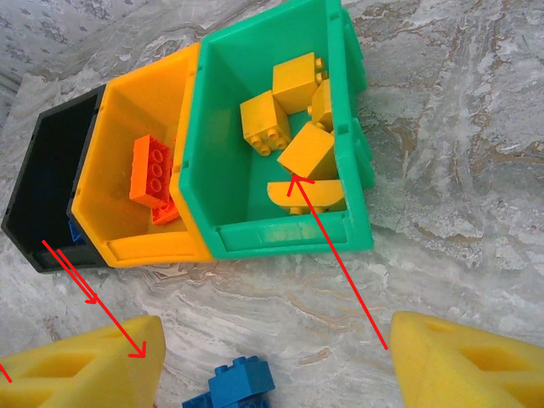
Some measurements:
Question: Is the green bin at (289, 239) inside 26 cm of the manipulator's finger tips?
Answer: yep

